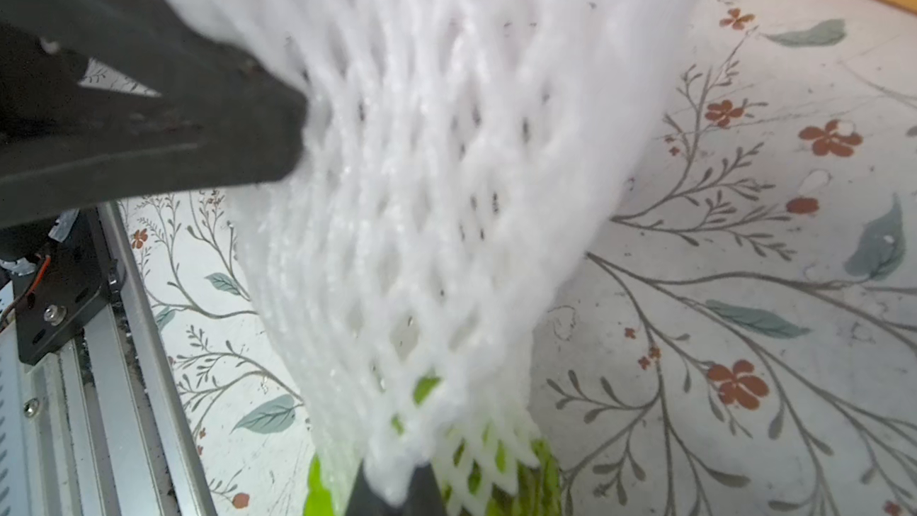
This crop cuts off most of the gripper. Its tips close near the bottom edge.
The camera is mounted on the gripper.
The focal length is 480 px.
Lateral shift needed to align the end effector with the metal rail at pixel (106, 390) (m)? Tell me briefly.
About 0.166 meters left, I think.

How far must the end effector move forward until its tips are level with the metal rail at pixel (106, 390) (m)? Tell me briefly.
0.136 meters in the pointing direction.

